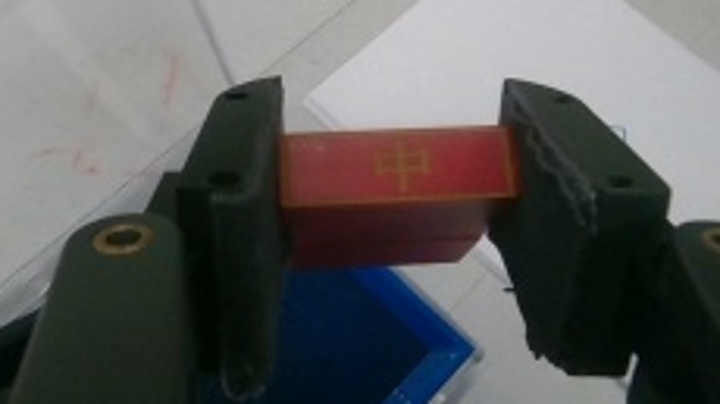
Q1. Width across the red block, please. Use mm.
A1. 34

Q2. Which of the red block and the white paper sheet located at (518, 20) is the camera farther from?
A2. white paper sheet

